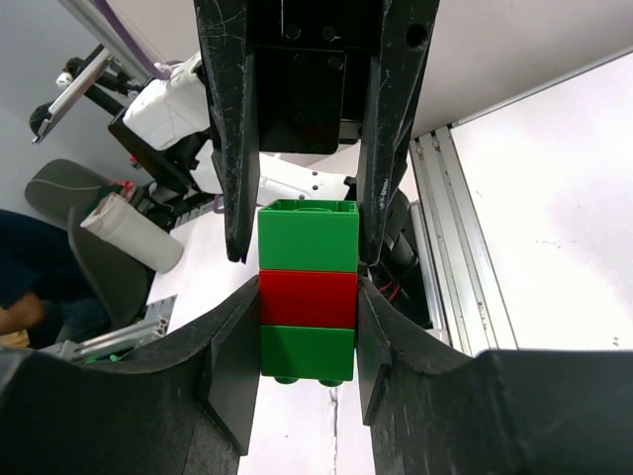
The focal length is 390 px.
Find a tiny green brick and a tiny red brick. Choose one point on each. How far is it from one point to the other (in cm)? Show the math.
Tiny green brick: at (295, 351), depth ≈ 12.8 cm
Tiny red brick: at (298, 297), depth ≈ 12.6 cm
Offset across the image ≈ 1.8 cm
Depth offset = 12.8 - 12.6 = 0.2 cm
Straight-line distance = √(offset across the image² + depth offset²) = √(1.8² + 0.2²) = 1.8 cm
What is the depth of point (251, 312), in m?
0.115
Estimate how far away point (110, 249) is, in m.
1.547
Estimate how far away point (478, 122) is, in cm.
61.9
